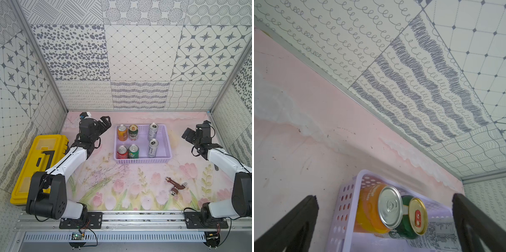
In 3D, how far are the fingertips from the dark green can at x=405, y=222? approx. 7.0 inches
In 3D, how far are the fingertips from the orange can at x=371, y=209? approx. 5.2 inches
